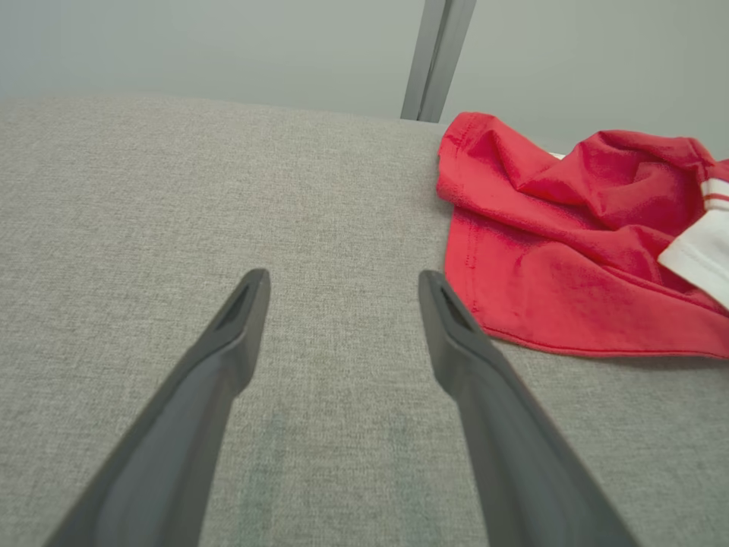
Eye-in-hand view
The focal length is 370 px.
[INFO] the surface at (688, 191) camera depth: 23 centimetres
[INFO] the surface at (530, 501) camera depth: 6 centimetres
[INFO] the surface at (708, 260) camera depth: 20 centimetres
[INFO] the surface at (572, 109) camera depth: 68 centimetres
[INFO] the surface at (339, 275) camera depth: 20 centimetres
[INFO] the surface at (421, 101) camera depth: 65 centimetres
